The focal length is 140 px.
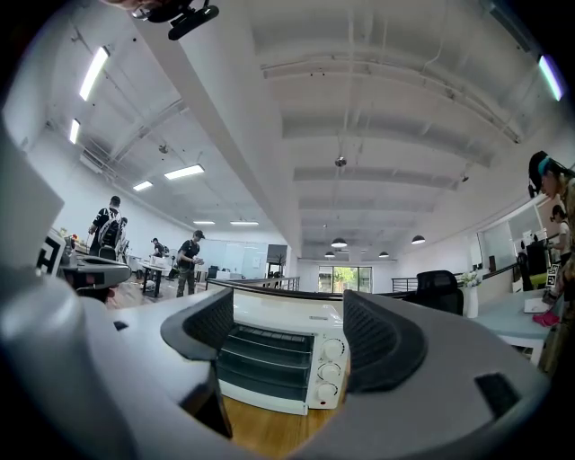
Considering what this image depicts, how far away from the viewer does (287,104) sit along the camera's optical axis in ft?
5.970

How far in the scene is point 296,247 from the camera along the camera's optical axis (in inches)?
205.88

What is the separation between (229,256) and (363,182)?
5.721 meters

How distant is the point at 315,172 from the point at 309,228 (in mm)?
3037

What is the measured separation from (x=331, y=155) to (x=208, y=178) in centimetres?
358.9

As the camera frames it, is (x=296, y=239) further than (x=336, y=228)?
No

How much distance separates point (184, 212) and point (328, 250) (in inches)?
278.97

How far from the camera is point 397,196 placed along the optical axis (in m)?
3.858

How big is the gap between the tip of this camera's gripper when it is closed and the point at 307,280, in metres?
6.167

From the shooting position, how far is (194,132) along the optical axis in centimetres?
220.8

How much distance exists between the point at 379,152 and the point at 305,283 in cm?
542.2

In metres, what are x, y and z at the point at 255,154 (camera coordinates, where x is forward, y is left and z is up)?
(1.438, 0.375, 0.838)

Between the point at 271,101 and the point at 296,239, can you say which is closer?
the point at 271,101

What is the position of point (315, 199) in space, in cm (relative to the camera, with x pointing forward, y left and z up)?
(469.2, -97.5, 98.1)

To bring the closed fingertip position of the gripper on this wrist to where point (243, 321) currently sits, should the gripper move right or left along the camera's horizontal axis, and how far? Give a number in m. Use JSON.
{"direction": "left", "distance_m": 0.104}

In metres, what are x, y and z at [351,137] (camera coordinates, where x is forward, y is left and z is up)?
(2.123, -1.178, 1.666)

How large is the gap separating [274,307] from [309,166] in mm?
3506

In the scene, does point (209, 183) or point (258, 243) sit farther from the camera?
point (258, 243)

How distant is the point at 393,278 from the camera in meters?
5.033

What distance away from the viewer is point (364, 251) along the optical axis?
19.030ft

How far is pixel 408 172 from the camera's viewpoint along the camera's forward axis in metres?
2.860

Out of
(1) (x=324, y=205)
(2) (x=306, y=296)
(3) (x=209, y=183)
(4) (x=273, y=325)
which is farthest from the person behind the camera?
(1) (x=324, y=205)

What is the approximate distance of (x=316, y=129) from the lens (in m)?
2.181

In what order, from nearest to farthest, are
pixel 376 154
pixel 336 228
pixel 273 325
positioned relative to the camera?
pixel 273 325 → pixel 376 154 → pixel 336 228

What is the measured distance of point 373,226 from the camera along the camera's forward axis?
5.080 m

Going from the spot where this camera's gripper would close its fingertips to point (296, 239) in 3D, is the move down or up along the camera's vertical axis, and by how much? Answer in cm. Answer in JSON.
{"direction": "down", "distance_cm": 41.2}

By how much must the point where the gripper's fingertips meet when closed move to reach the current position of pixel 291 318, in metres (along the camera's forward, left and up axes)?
(0.203, -0.016, -0.182)
